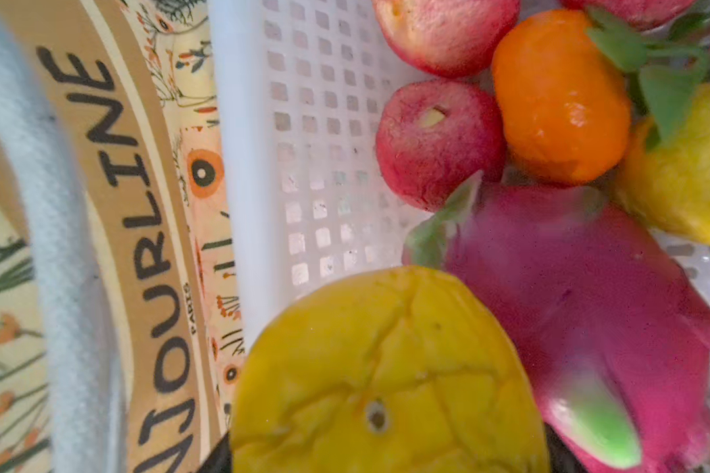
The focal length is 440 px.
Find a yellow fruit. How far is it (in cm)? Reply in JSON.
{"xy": [392, 469], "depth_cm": 7.1}
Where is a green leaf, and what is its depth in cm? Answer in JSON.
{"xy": [668, 85], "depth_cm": 13.0}
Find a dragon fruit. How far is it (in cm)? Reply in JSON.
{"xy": [616, 332], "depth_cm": 12.7}
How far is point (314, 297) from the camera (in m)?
0.09
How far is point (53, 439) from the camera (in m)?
0.11
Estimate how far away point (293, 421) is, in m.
0.07
